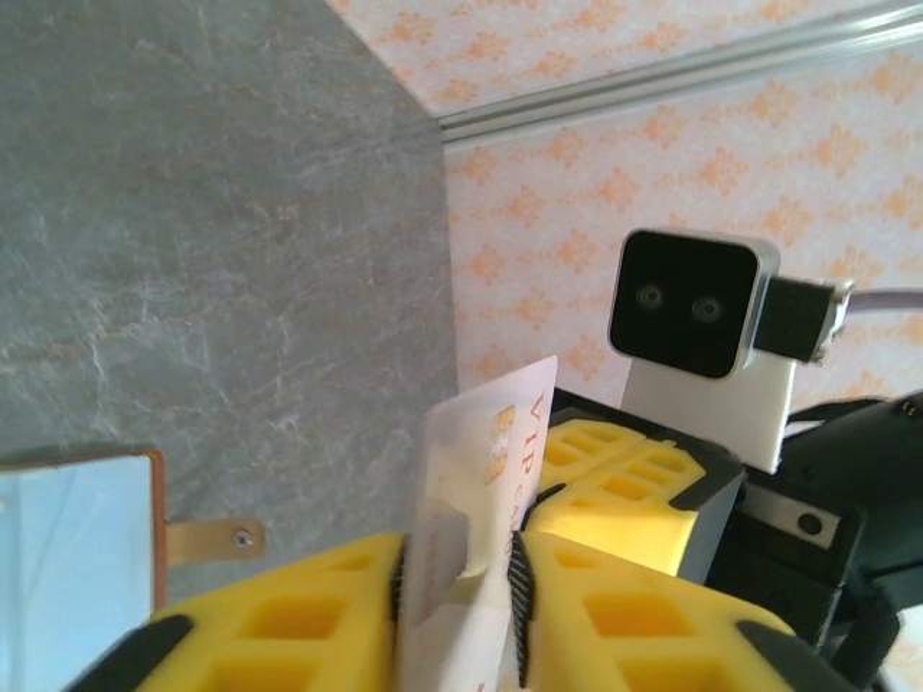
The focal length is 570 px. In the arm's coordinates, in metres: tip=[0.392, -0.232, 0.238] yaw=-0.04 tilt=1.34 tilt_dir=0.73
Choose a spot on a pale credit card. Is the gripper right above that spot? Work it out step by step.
Pale credit card: pixel (482, 462)
Going straight down, the gripper lands: left of the picture
Offset right in the picture ≈ -0.012 m (measured parallel to the ground, though from here the point appears right of the landing spot)
Offset up in the picture ≈ 0.014 m
Picture right, in the arm's axes = (cos(yaw), sin(yaw)) = (cos(-0.04), sin(-0.04)) = (0.999, -0.040)
Picture up, in the arm's axes = (-sin(yaw), cos(yaw)) = (0.040, 0.999)
Move = offset right × picture right + offset up × picture up = -0.012 × (0.999, -0.040) + 0.014 × (0.040, 0.999) = (-0.011, 0.014) m
New position = tip + move = (0.392, -0.232) + (-0.011, 0.014) = (0.381, -0.218) m
Length of the move = √((-0.011)² + 0.014²) = 0.018 m
Lined up (within 0.02 m)? 0.018 < 0.02, so yes
